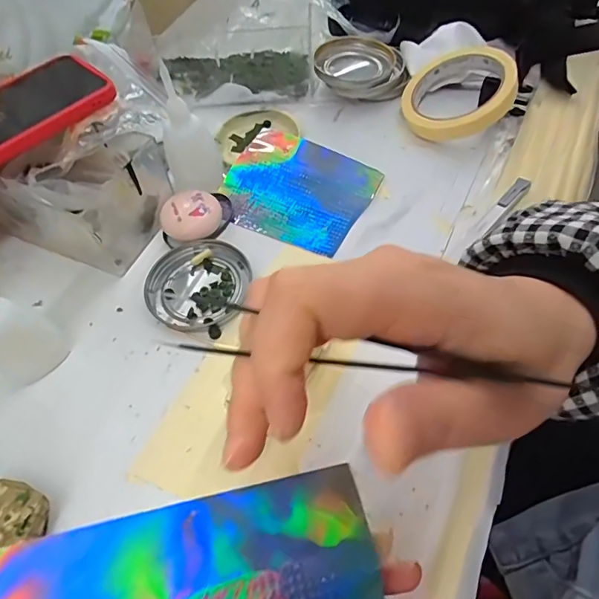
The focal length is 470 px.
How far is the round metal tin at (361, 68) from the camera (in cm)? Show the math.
Edge pixels: (313, 67), (408, 73)
Real span ≈ 9.5 cm
Span in pixels = √((408 - 313)² + (73 - 67)²) = 95 px
Depth = focal length · real span / span in pixels = 470 · 9.5 / 95 = 47.0 cm
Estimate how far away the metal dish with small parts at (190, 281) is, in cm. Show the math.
Edge pixels: (144, 281), (251, 281)
Real span ≈ 8.1 cm
Span in pixels = 251 - 144 = 107 px
Depth = focal length · real span / span in pixels = 470 · 8.1 / 107 = 35.6 cm
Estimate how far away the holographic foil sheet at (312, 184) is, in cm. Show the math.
Edge pixels: (233, 164), (359, 217)
Real span ≈ 11.8 cm
Span in pixels = √((359 - 233)² + (217 - 164)²) = 137 px
Depth = focal length · real span / span in pixels = 470 · 11.8 / 137 = 40.5 cm
